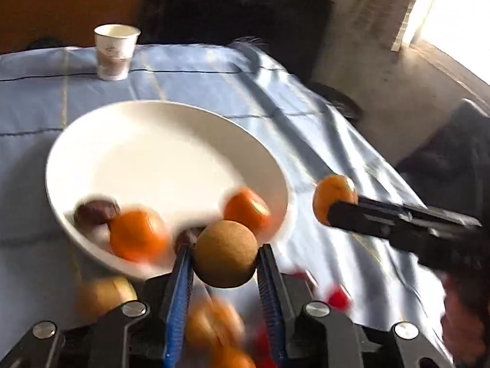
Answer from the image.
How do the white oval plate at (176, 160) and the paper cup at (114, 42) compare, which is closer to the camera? Pretty sure it's the white oval plate.
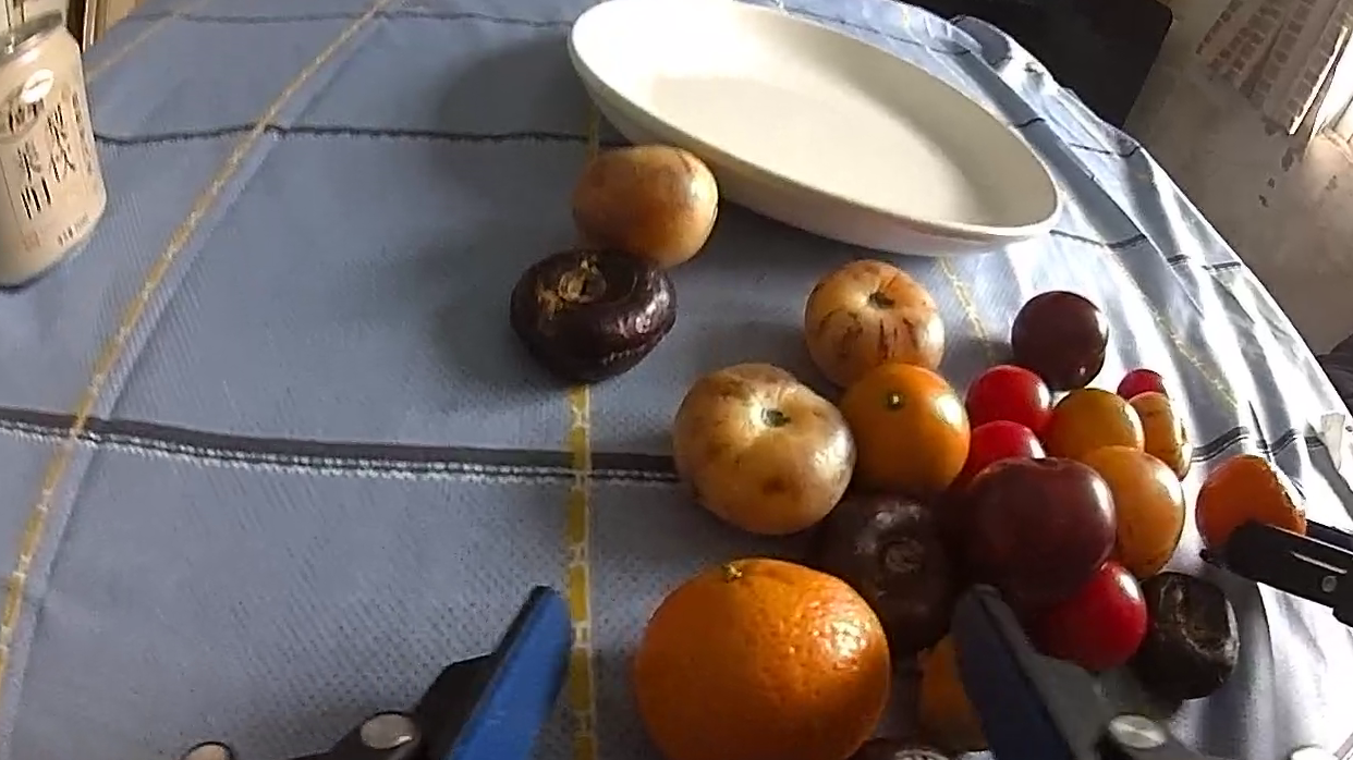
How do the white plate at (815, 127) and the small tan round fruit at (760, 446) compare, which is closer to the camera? Pretty sure it's the small tan round fruit.
